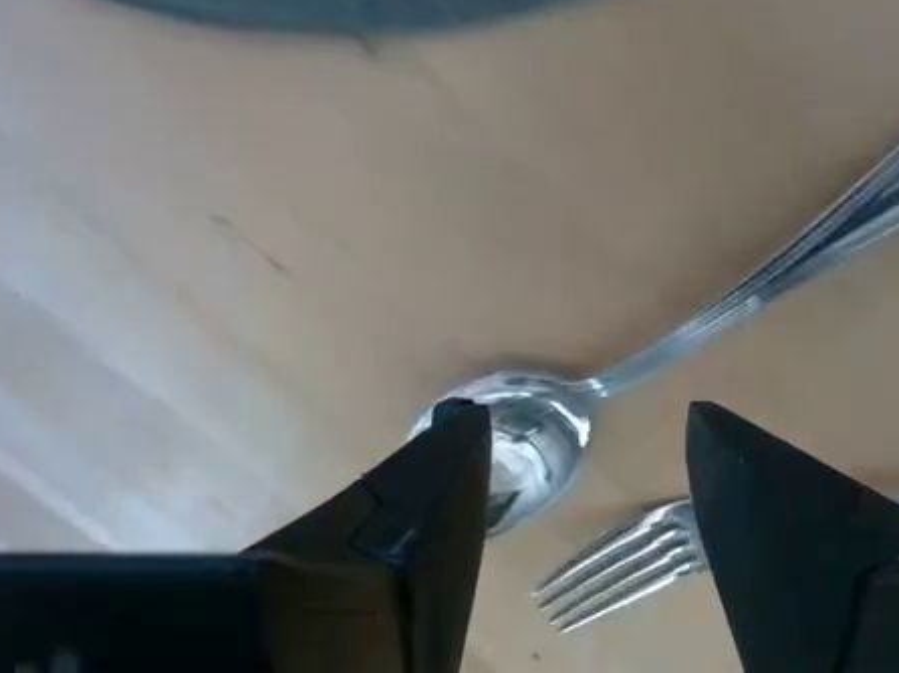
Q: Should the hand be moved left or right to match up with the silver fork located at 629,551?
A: Right for the silver fork located at 629,551.
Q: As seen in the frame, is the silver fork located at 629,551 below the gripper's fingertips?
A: Yes.
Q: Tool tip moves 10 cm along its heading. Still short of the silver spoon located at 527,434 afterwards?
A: no
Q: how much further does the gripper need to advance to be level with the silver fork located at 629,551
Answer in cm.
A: 5.5 cm forward.
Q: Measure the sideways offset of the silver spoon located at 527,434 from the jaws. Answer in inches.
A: That's 0.5 in to the left.
